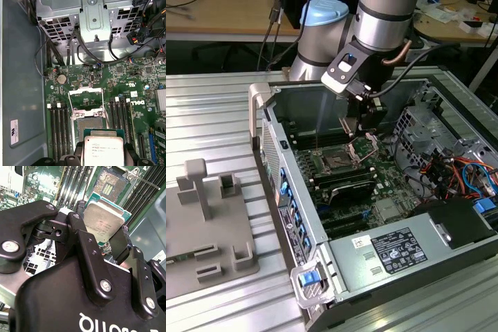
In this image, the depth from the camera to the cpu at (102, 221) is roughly 14.4cm.
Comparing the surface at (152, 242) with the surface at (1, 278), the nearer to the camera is the surface at (1, 278).
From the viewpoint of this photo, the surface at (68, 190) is 24.5cm away.
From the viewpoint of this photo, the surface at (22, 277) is 6.7cm away.
